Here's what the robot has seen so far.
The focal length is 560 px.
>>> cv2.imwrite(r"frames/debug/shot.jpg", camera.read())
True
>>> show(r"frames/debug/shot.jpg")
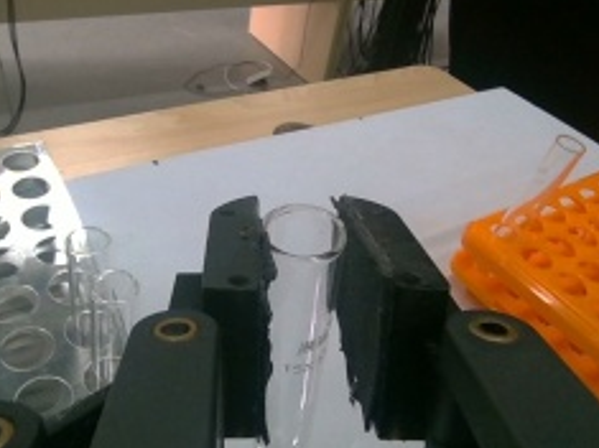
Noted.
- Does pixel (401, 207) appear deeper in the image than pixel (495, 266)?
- yes
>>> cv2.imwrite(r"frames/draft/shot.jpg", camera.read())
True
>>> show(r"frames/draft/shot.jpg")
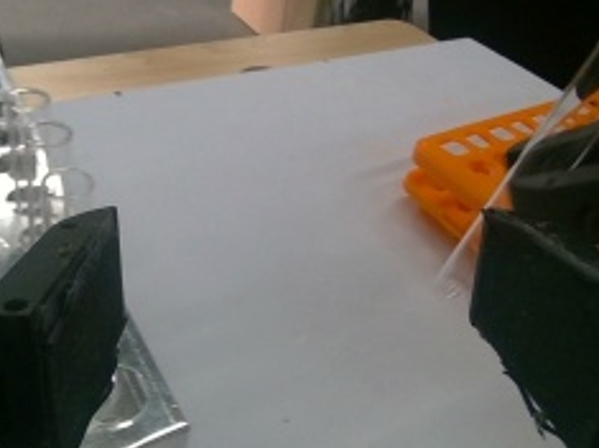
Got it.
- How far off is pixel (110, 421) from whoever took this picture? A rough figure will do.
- 0.15 meters
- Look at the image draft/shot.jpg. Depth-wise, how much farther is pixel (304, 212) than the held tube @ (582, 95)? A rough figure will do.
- 0.19 meters
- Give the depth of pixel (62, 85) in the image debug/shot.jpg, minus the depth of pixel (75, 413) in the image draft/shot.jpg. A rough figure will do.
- 1.67 meters
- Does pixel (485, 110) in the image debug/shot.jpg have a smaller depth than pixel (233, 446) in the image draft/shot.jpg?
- no
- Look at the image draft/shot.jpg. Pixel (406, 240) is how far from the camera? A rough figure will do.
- 0.35 meters
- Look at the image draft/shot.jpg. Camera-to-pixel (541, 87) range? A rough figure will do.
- 0.55 meters
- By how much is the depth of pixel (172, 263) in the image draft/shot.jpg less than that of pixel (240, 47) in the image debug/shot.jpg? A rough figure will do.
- 1.90 meters
